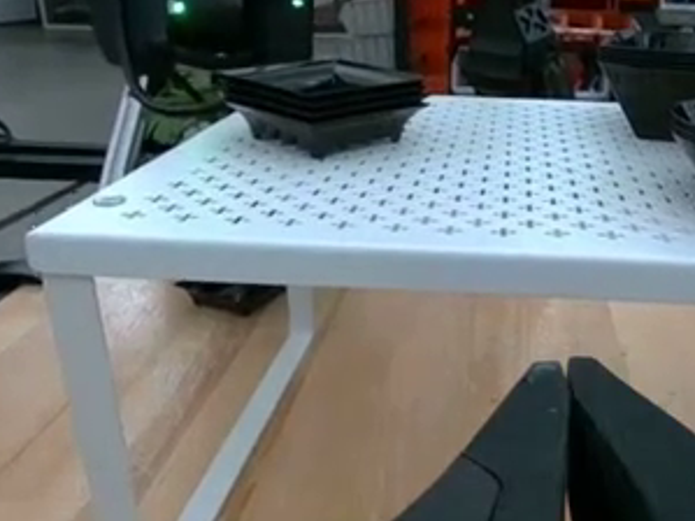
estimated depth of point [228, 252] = 23.9cm.
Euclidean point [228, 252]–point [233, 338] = 26.1cm.
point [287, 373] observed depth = 44.6cm.
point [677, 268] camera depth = 20.4cm.
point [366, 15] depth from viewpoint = 271.7cm.
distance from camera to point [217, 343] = 48.8cm.
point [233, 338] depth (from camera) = 49.3cm.
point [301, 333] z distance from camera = 48.5cm.
